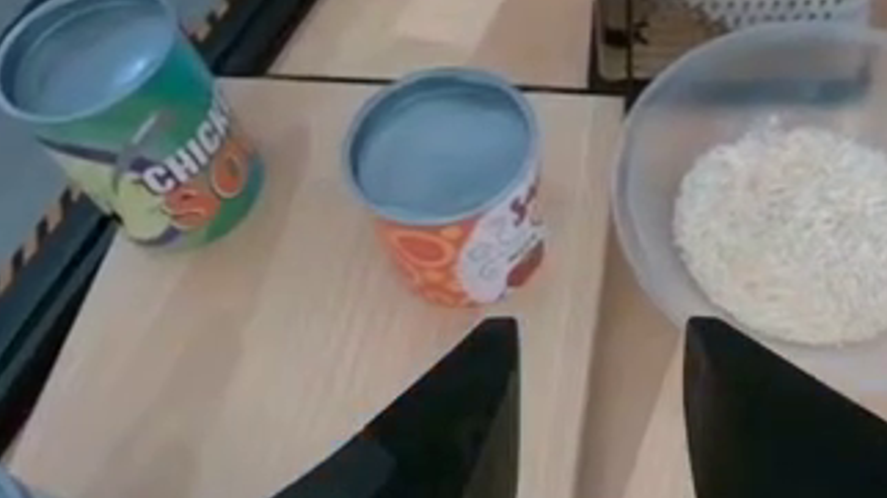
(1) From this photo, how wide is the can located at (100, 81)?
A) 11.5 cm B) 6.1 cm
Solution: B) 6.1 cm
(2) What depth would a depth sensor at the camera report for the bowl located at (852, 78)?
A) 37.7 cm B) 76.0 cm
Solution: A) 37.7 cm
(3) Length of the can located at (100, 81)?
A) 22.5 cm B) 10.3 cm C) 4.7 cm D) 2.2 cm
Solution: B) 10.3 cm
